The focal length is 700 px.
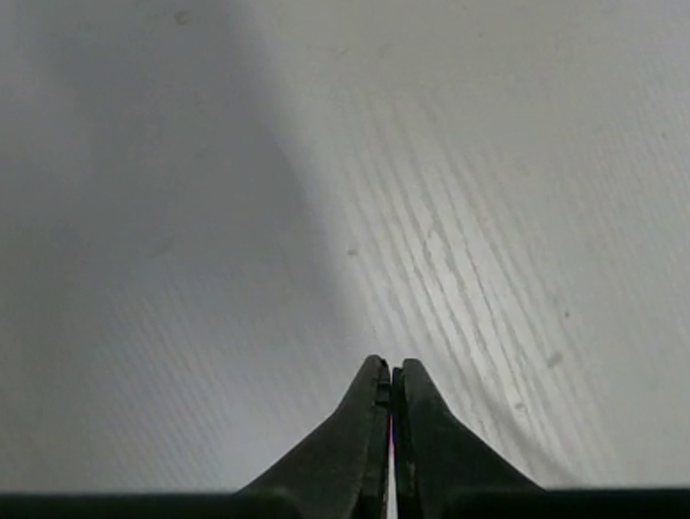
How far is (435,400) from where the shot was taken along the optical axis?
0.375 ft

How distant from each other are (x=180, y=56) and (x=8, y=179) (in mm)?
61

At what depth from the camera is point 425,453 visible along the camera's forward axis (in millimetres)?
91

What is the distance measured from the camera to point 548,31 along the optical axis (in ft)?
0.69

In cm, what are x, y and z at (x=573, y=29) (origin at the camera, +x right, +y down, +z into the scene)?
(7.0, -7.1, 21.1)

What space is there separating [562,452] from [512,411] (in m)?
0.02

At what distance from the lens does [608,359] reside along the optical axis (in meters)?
0.23

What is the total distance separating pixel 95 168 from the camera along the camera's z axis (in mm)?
211

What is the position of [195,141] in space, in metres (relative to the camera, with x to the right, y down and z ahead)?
(-0.044, -0.034, 0.211)

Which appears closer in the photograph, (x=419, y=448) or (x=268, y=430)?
(x=419, y=448)

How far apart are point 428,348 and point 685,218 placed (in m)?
0.10

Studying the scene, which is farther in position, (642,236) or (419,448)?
(642,236)

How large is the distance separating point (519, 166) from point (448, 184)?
2.3cm

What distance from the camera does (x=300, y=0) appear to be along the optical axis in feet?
0.68

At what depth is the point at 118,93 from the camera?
8.19 inches

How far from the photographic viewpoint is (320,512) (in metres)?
0.07

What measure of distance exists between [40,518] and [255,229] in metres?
0.18

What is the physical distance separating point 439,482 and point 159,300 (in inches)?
6.04

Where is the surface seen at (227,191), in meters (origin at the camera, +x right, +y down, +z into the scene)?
(-0.035, -0.020, 0.214)

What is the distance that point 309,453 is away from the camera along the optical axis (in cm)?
9.3
